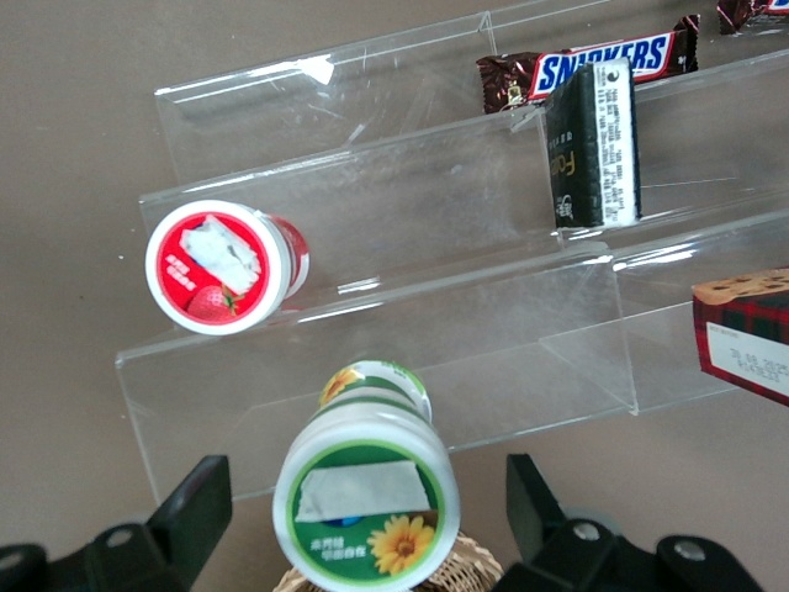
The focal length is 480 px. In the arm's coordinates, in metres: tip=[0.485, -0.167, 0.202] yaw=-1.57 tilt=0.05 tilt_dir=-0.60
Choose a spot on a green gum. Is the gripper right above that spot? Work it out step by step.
Green gum: pixel (366, 498)
Spot straight below the gripper: (370, 459)
Error right in the picture ≈ 0.000 m
Error up in the picture ≈ -0.001 m
Picture right, in the arm's axes = (cos(yaw), sin(yaw)) = (cos(-1.57), sin(-1.57)) = (0.001, -1.000)
Picture up, in the arm's axes = (-sin(yaw), cos(yaw)) = (1.000, 0.001)
Move = error right × picture right + error up × picture up = 0.000 × (0.001, -1.000) + (-0.001) × (1.000, 0.001) = (-0.001, 0.000) m
Target = tip + move = (0.485, -0.167) + (-0.001, 0.000) = (0.484, -0.167) m
Distance to move = √((-0.001)² + 0.000²) = 0.001 m
Lined up (within 0.02 m)? 0.001 < 0.02, so yes
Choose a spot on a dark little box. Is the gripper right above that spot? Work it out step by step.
Dark little box: pixel (593, 144)
Spot straight below the gripper: (370, 459)
Error right in the picture ≈ 0.102 m
Error up in the picture ≈ 0.115 m
Picture right, in the arm's axes = (cos(yaw), sin(yaw)) = (cos(-1.57), sin(-1.57)) = (0.001, -1.000)
Picture up, in the arm's axes = (-sin(yaw), cos(yaw)) = (1.000, 0.001)
Move = error right × picture right + error up × picture up = 0.102 × (0.001, -1.000) + 0.115 × (1.000, 0.001) = (0.115, -0.102) m
Target = tip + move = (0.485, -0.167) + (0.115, -0.102) = (0.600, -0.269) m
Distance to move = √(0.115² + (-0.102)²) = 0.154 m
Lined up (within 0.02 m)? 0.154 ≥ 0.02, so no
